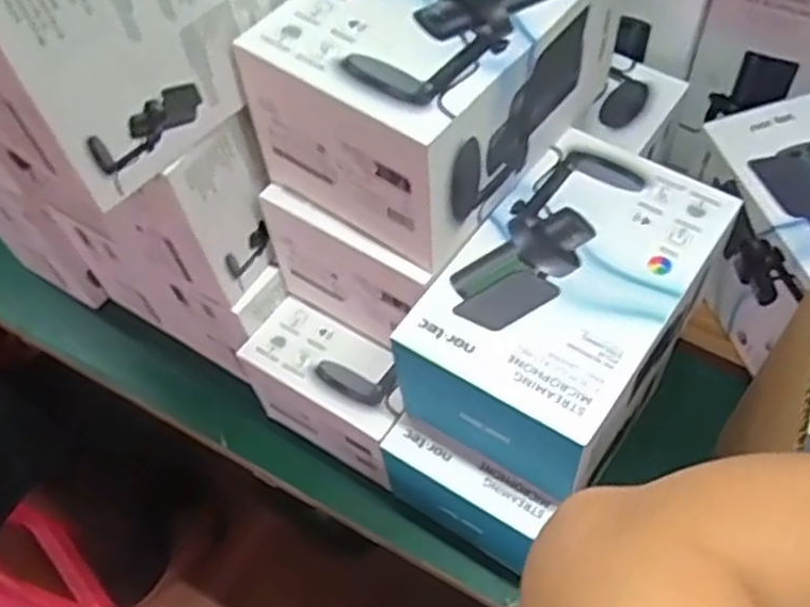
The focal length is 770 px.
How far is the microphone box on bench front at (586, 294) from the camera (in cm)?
57.9
